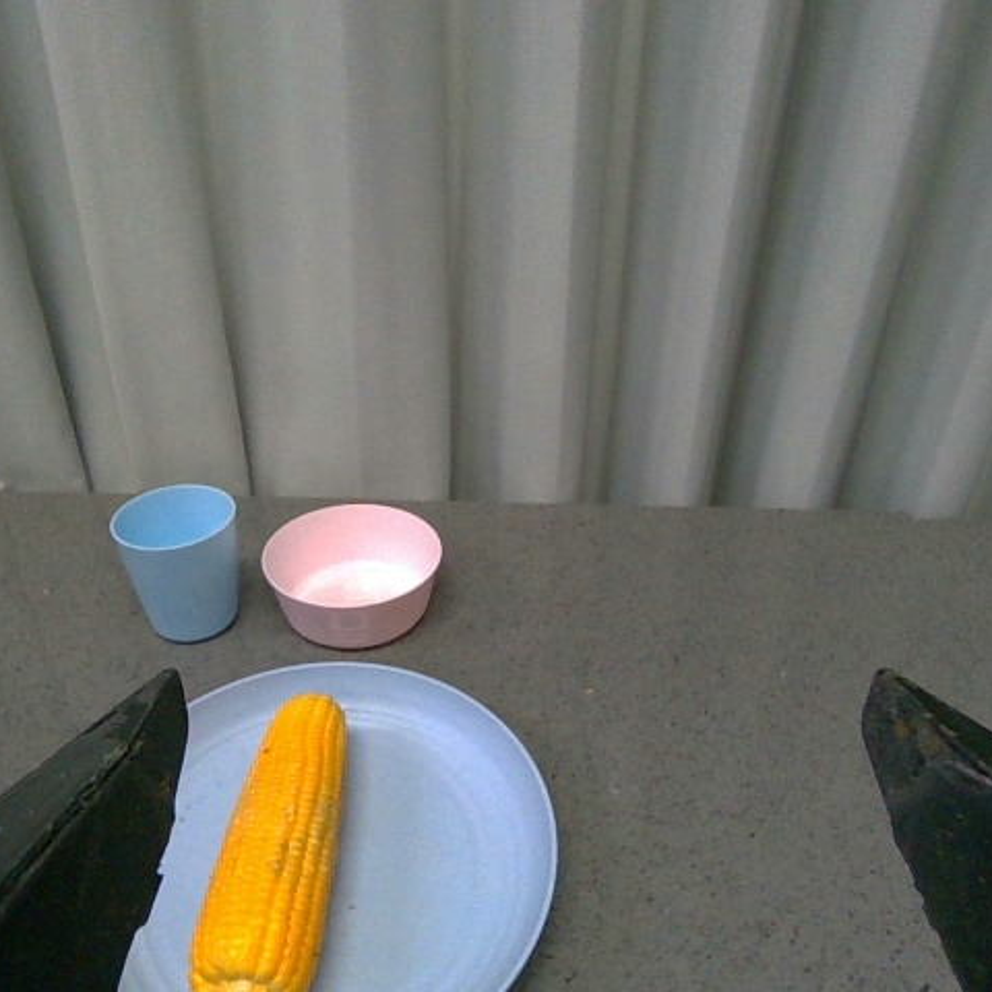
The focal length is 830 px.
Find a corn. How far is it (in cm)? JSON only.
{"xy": [277, 846], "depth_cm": 34.8}
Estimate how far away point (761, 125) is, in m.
0.55
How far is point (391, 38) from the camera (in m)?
0.53
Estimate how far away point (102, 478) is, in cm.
72.9
